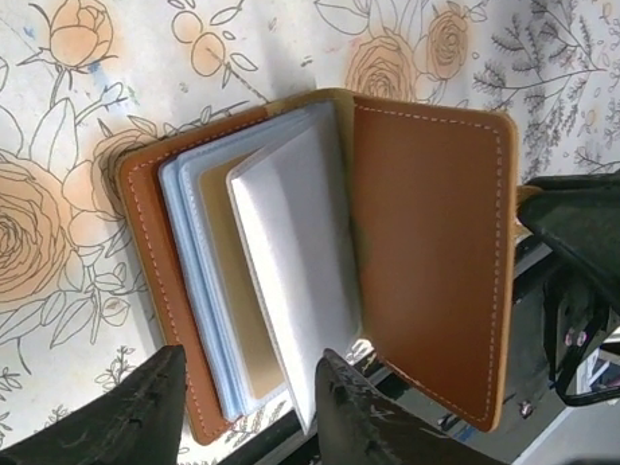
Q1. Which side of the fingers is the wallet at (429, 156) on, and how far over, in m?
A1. 0.051 right

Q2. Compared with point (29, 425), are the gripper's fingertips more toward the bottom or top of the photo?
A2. top

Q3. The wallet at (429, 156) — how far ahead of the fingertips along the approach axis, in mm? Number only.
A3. 51

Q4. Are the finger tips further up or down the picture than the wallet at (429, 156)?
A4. down

